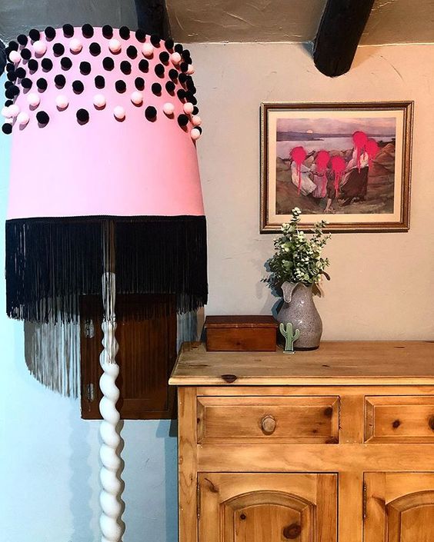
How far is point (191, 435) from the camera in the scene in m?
1.20

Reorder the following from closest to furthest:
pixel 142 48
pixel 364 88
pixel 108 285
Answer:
pixel 142 48
pixel 108 285
pixel 364 88

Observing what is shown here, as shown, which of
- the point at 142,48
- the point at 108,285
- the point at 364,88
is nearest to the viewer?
the point at 142,48

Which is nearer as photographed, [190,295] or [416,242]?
[190,295]

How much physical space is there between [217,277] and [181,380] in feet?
1.76

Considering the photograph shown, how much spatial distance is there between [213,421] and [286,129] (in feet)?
3.29

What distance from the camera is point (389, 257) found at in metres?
1.63

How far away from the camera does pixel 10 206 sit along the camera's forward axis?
1068mm

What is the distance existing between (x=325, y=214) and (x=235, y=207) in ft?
1.04

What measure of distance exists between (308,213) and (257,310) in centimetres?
39

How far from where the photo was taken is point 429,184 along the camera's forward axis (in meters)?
1.62

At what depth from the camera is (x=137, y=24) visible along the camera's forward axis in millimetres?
1421

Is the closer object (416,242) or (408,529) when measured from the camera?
(408,529)

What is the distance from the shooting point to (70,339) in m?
1.63

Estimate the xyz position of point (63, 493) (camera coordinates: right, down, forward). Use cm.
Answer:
(-57, 83, 171)

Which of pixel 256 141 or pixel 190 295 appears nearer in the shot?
pixel 190 295

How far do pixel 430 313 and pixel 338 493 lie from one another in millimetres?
760

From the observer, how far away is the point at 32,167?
3.32 ft

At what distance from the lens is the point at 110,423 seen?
1.32 meters

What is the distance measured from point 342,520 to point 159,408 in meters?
0.72

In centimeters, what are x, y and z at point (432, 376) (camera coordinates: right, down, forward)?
(56, 27, 119)

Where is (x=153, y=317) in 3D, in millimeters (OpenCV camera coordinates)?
(-223, 162, 1612)

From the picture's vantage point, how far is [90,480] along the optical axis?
170 cm
